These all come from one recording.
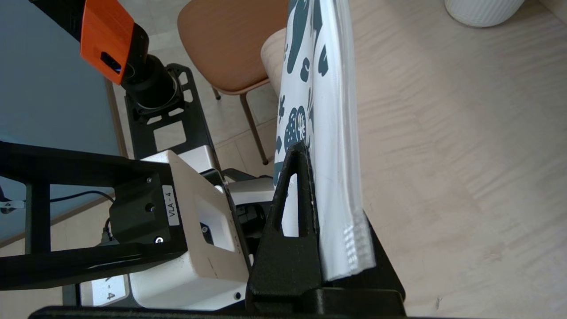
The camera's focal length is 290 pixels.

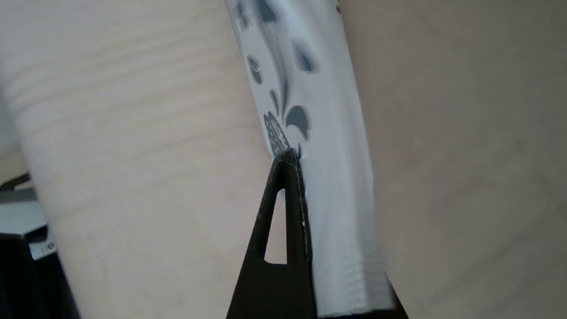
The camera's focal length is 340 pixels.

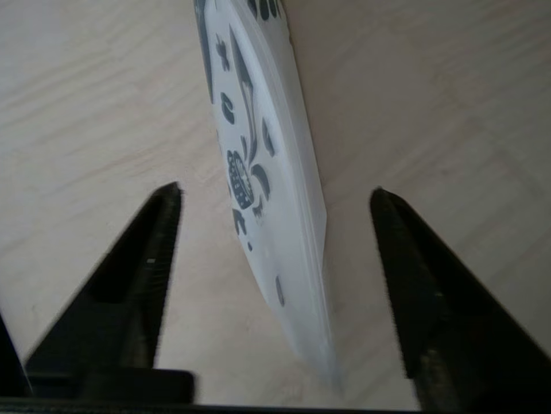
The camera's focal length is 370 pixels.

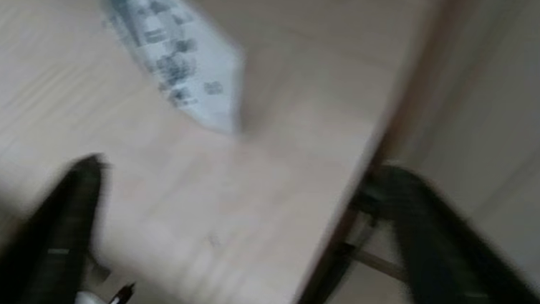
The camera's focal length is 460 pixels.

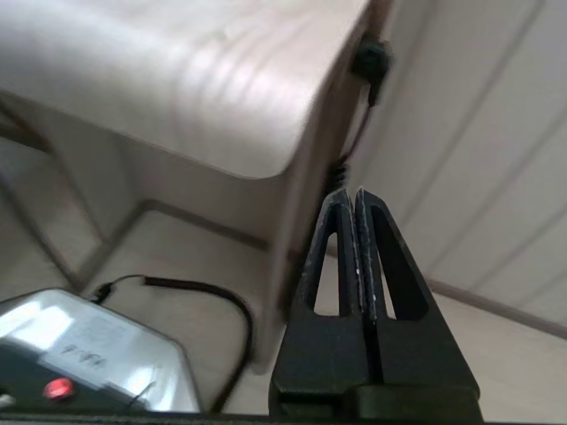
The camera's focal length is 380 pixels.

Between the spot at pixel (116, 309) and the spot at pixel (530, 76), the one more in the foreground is the spot at pixel (530, 76).
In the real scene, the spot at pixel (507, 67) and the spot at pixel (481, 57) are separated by 40 mm, point to point.
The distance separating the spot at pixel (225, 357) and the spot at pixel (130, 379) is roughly 338 mm.
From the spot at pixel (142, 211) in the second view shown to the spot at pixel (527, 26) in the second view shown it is 243 mm.
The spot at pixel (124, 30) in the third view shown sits 215 mm from the camera.
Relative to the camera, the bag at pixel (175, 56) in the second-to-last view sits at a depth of 362 mm.
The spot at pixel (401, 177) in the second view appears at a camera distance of 177 mm.
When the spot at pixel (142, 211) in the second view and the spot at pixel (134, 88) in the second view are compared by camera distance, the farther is the spot at pixel (134, 88) in the second view.
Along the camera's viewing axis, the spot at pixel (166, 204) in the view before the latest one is 346 mm out.
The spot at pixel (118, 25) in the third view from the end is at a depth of 216 mm.
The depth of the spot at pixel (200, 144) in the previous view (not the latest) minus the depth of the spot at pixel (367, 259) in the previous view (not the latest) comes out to -756 mm.
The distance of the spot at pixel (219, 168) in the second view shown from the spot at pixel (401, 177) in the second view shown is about 95 mm.
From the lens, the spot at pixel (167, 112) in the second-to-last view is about 400 mm away.
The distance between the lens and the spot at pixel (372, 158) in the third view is 191 mm.
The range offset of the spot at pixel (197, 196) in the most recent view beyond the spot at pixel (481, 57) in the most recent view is 525 mm.
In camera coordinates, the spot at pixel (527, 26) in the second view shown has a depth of 207 mm.
